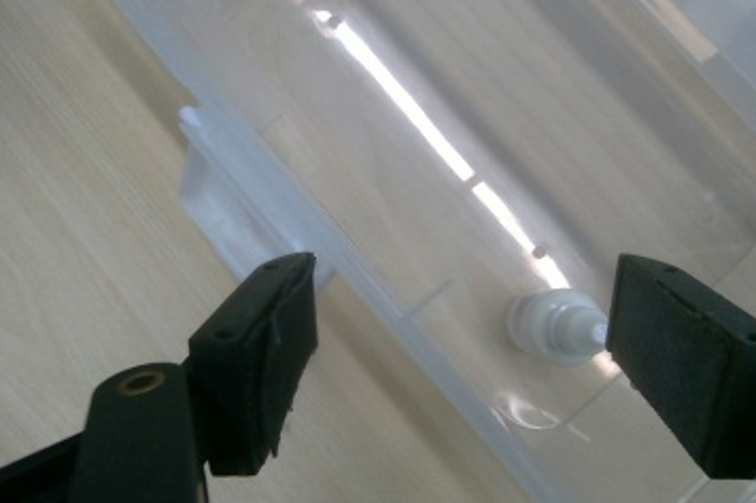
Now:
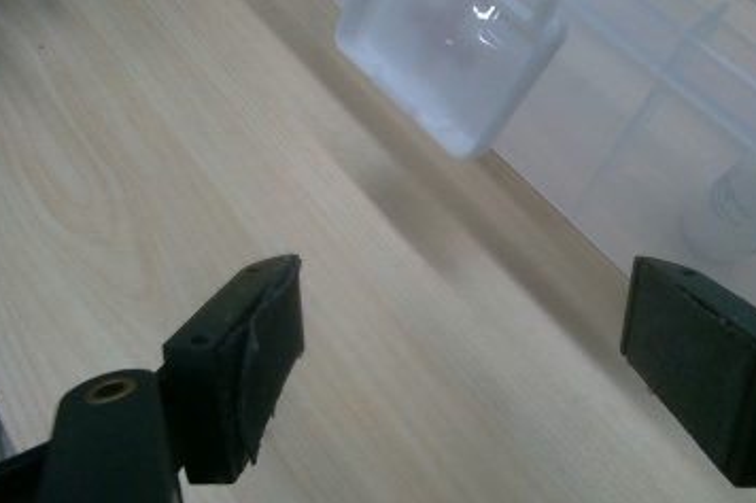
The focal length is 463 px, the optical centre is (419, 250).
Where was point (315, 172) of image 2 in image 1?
[196, 266]
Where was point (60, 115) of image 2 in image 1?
out of view
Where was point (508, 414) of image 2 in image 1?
[347, 471]
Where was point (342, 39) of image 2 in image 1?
[186, 200]
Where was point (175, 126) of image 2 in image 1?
[68, 217]
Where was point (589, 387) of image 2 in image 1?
[410, 451]
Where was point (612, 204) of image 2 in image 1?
[449, 298]
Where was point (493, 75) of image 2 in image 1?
hidden
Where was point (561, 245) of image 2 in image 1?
[402, 334]
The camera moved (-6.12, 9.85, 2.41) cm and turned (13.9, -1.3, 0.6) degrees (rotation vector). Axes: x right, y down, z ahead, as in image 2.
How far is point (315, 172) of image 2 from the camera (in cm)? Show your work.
Same point in image 1: (196, 266)
Lens distortion: small
Without the rotation = (196, 266) rotated by (-13.9, 1.3, -0.6) degrees = (201, 383)
Parallax in y = 383 - 172 = 211 px
Pixels from centre = 383 - 250 = 133 px
Depth = (focal length × move down - pixels from centre × move ahead) / parallax = (463 × 9.85 - 133 × 2.41) / 211 = (4560.55 - 320.53) / 211 = 4240.02 / 211 = 20.1 cm
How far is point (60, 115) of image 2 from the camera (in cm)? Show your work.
Same point in image 1: out of view, so can't triangulate
Estimated depth ≈ 21.2 cm
